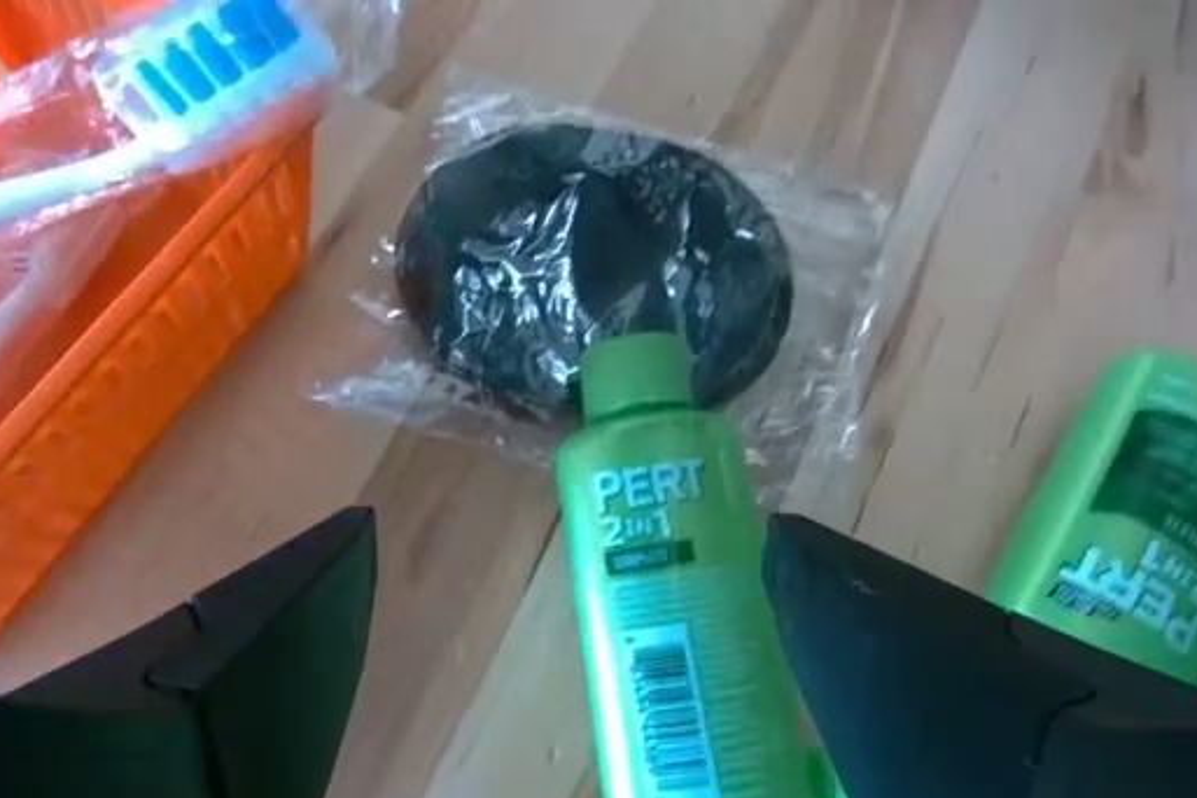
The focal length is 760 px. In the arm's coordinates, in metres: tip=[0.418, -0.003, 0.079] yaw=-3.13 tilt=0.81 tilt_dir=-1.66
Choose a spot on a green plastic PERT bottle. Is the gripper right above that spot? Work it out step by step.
Green plastic PERT bottle: at (703, 757)
Where the gripper would land: (524, 638)
Error right in the image ≈ 0.030 m
Error up in the image ≈ -0.025 m
Image right, in the arm's axes = (cos(yaw), sin(yaw)) = (cos(-3.13), sin(-3.13)) = (-1.000, -0.012)
Image up, in the arm's axes = (-sin(yaw), cos(yaw)) = (0.012, -1.000)
Move = error right * image right + error up * image up = 0.030 * (-1.000, -0.012) + (-0.025) * (0.012, -1.000) = (-0.030, 0.025) m
Goal = tip + move = (0.418, -0.003) + (-0.030, 0.025) = (0.388, 0.022) m
Length of the move = sqrt((-0.030)^2 + 0.025^2) = 0.039 m
Lined up (within 0.02 m)? 0.039 >= 0.02, so no
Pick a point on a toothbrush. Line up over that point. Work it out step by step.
Toothbrush: at (222, 59)
Where the gripper would land: (524, 638)
Error right in the image ≈ -0.059 m
Error up in the image ≈ 0.081 m
Image right, in the arm's axes = (cos(yaw), sin(yaw)) = (cos(-3.13), sin(-3.13)) = (-1.000, -0.012)
Image up, in the arm's axes = (-sin(yaw), cos(yaw)) = (0.012, -1.000)
Move = error right * image right + error up * image up = -0.059 * (-1.000, -0.012) + 0.081 * (0.012, -1.000) = (0.060, -0.080) m
Goal = tip + move = (0.418, -0.003) + (0.060, -0.080) = (0.478, -0.083) m
Length of the move = sqrt(0.060^2 + (-0.080)^2) = 0.100 m
Lined up before moving (within 0.02 m)? 0.100 >= 0.02, so no
